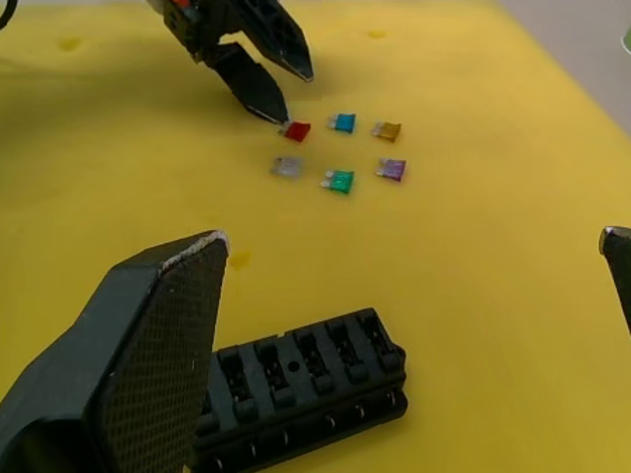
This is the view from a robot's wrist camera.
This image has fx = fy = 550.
does the spot at (333, 406) exceed 0.3 m in distance from the camera
Yes or no?
Answer: No
Judging from the image, how far is the spot at (144, 343) from the spot at (243, 441)? (in meters)
Answer: ~0.160 m
Is it the spot at (235, 371) or the spot at (196, 361) that's closer to the camera?
Answer: Closer: the spot at (196, 361)
Which one is less deep in the scene, the spot at (243, 441) or the spot at (144, 343)?
Answer: The nearer one is the spot at (144, 343).
Would the spot at (241, 362) be more than 0.1 m from the camera in this shot? Yes or no?
Answer: Yes
Compute the norm of the vector from the spot at (342, 444) to the spot at (241, 362). (in meters)
Answer: Around 0.055 m.
